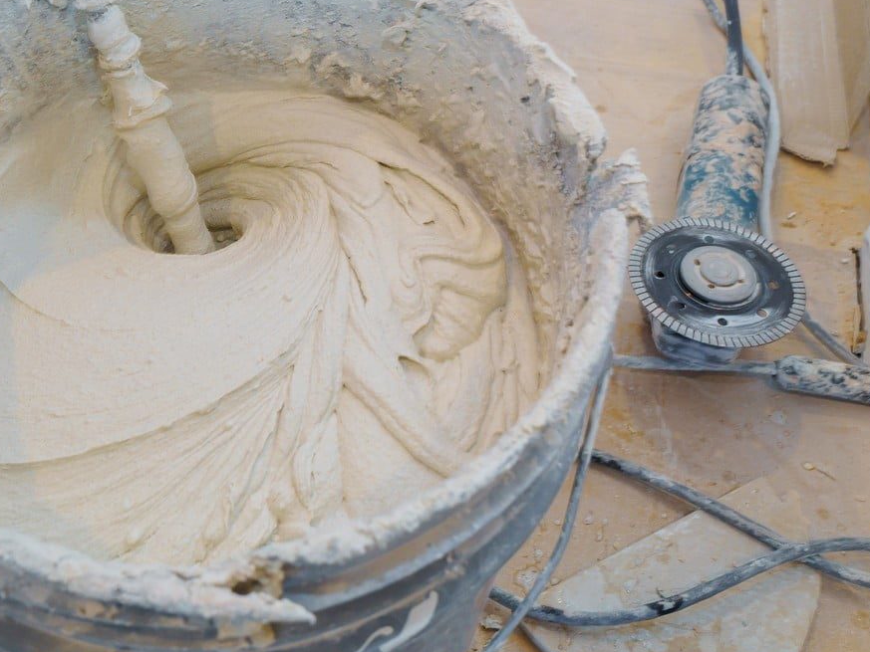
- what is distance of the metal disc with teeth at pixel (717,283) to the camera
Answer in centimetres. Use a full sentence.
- The range from the camera to the metal disc with teeth at pixel (717,283) is 75.6 cm.
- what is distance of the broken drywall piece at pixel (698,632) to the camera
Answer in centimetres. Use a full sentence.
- The range from the camera to the broken drywall piece at pixel (698,632) is 71.0 cm.
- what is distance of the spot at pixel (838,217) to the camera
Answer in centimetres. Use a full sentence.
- The range from the camera to the spot at pixel (838,217) is 89.5 cm.
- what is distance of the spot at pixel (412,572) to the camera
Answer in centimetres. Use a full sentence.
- The range from the camera to the spot at pixel (412,572) is 46.5 cm.
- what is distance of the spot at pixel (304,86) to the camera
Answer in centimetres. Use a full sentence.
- The range from the camera to the spot at pixel (304,86) is 73.8 cm.
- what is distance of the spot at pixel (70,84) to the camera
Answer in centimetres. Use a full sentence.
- The range from the camera to the spot at pixel (70,84) is 72.0 cm.
